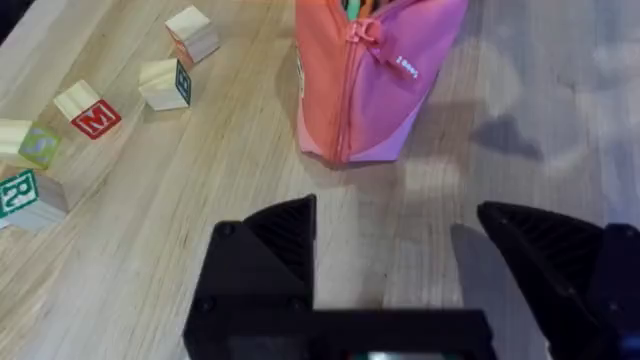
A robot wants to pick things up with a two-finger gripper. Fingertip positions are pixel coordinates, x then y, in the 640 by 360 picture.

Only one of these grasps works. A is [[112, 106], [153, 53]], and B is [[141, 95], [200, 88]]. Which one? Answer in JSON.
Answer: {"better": "B", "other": "misses"}

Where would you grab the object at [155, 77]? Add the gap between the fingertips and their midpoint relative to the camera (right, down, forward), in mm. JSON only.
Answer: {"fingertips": [[126, 102], [215, 87]], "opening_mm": 78, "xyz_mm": [-125, -76, 312]}

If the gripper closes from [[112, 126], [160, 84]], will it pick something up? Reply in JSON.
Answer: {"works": false, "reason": "finger_hits_object"}

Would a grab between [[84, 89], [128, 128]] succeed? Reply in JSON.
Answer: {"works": true}

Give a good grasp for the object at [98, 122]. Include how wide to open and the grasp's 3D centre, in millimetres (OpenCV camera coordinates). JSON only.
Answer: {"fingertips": [[75, 146], [128, 104]], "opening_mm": 54, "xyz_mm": [-179, -50, 304]}

